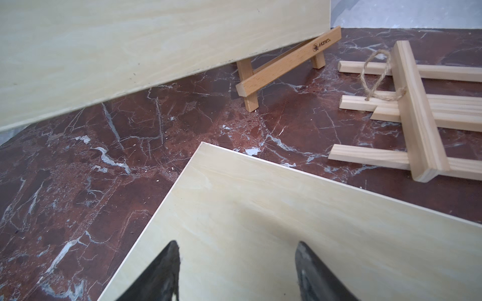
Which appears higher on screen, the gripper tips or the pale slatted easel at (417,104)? The pale slatted easel at (417,104)
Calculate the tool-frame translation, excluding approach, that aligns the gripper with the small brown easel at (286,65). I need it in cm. Right by 7.5cm; up by 8.2cm
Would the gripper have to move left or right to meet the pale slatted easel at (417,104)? Right
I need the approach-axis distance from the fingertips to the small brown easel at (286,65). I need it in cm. 21.9cm
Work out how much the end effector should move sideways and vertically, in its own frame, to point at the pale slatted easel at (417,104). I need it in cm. Right by 20.0cm; up by 4.8cm
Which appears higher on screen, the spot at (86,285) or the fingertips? The fingertips
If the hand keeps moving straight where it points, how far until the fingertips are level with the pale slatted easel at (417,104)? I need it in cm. 12.8cm
